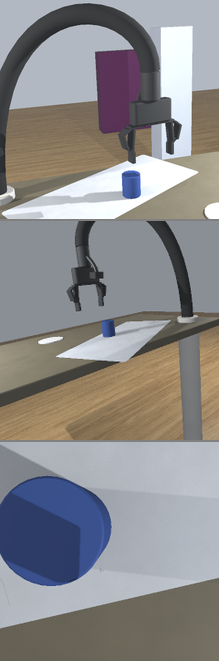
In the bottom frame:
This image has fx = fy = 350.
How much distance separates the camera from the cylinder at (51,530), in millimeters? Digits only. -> 161
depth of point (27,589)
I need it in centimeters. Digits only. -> 23
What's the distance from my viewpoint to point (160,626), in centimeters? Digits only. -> 23
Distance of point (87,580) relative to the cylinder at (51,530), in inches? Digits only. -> 3
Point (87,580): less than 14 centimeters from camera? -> no
